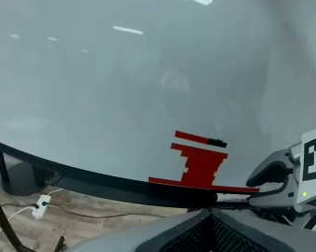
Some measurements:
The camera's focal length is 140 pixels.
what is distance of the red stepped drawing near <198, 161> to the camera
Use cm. approx. 23.4 cm
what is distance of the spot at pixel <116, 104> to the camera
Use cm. approx. 21.6 cm
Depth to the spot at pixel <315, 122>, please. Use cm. approx. 20.0 cm
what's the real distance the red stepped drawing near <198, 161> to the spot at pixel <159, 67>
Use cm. approx. 16.6 cm
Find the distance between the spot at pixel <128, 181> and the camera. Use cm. approx. 24.6 cm
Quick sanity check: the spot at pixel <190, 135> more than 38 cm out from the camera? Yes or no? no
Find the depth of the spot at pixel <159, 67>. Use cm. approx. 20.0 cm
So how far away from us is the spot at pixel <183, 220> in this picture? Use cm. approx. 8.1 cm
